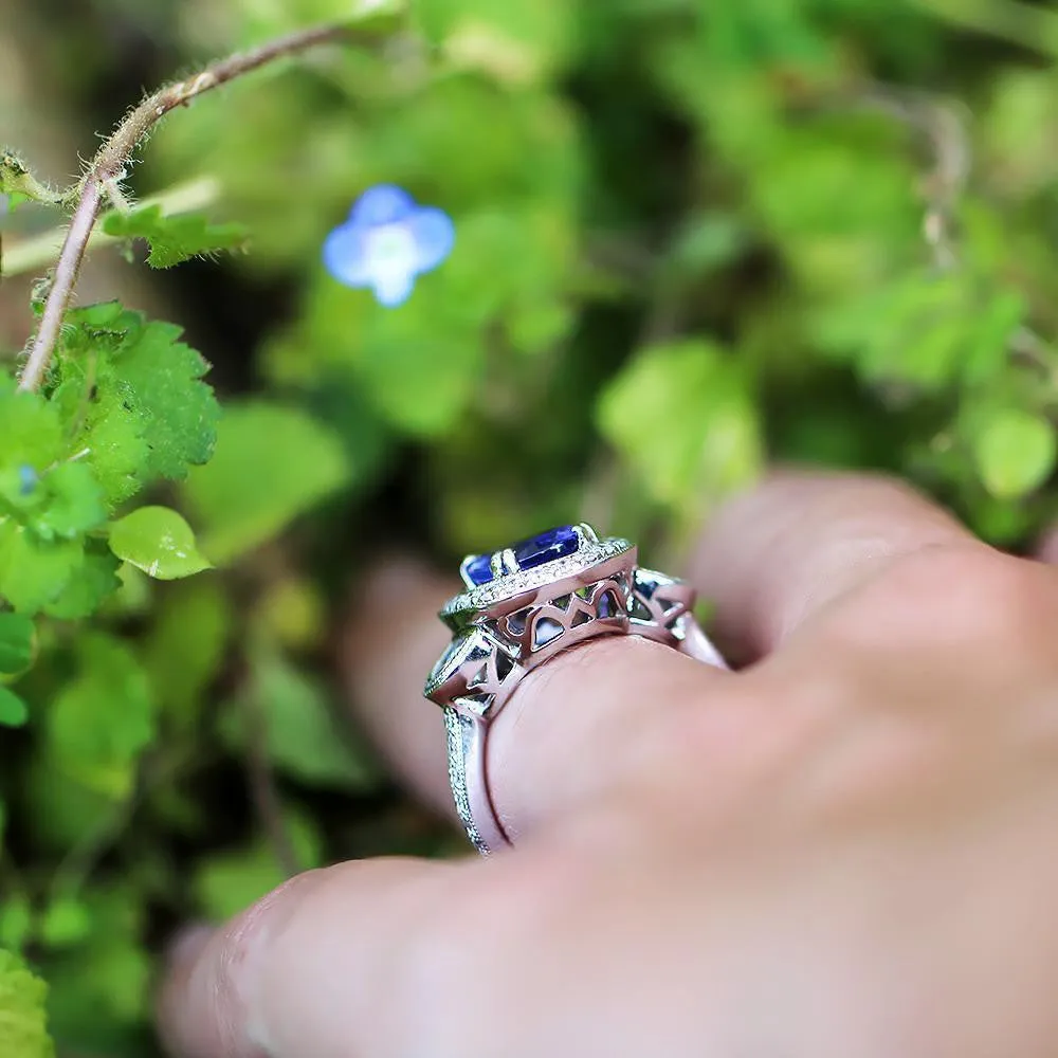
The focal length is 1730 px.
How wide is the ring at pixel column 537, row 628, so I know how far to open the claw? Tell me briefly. Around 20 millimetres across.
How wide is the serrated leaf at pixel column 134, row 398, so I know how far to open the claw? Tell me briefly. Around 13 millimetres across.
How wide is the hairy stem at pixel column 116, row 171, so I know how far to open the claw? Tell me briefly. Around 2 millimetres across.
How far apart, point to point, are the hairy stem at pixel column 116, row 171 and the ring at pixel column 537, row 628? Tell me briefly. Somewhere around 41 millimetres.
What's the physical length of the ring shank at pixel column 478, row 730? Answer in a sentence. It comes to about 19 millimetres.
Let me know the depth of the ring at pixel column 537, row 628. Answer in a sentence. I'd estimate 113 millimetres.
